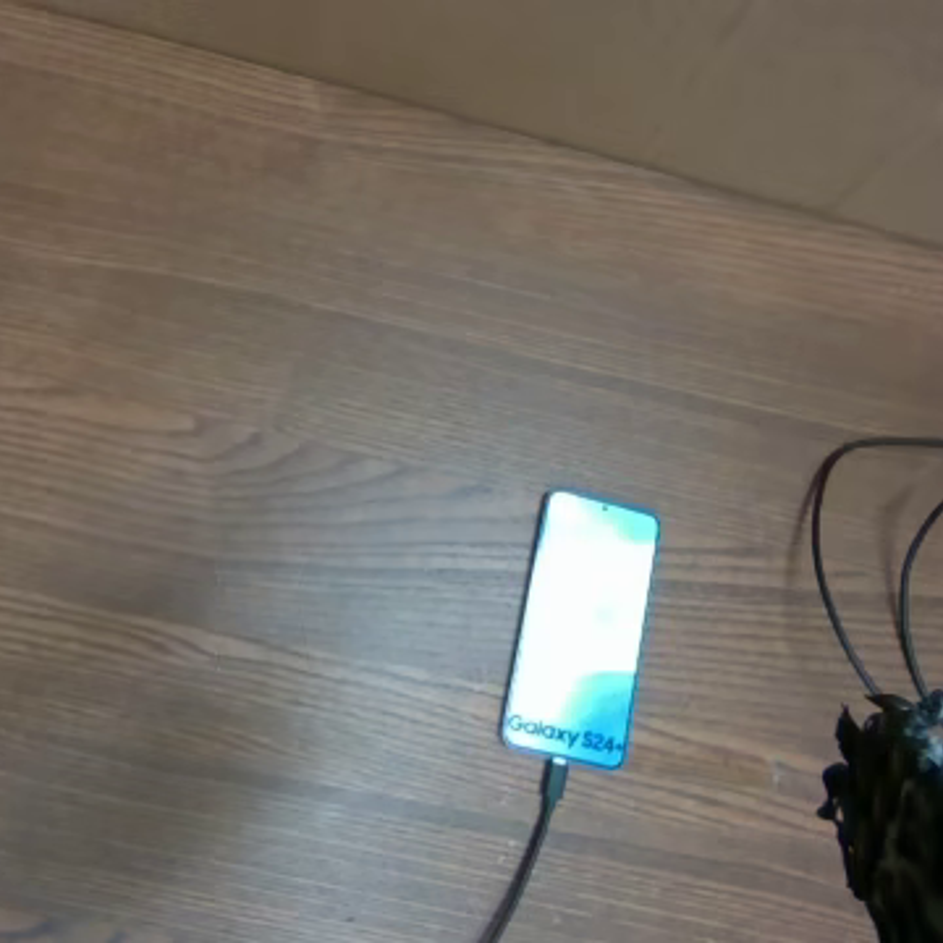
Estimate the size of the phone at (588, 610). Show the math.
Real size ≈ 15.7 cm
Endpoints: (560, 756), (609, 502)
Size in the image = √((609 - 560)² + (756 - 502)²) = 259 px
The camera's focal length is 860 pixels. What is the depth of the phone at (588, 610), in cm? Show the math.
Distance from the camera = focal length × real size / size in the image = 860 × 15.7 / 259 = 52.1 cm
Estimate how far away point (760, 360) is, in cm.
58.4
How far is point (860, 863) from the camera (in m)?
0.092
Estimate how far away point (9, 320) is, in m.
0.515
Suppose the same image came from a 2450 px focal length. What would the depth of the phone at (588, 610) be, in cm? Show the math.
Distance from the camera = focal length × real size / size in the image = 2450 × 15.7 / 259 = 148.5 cm
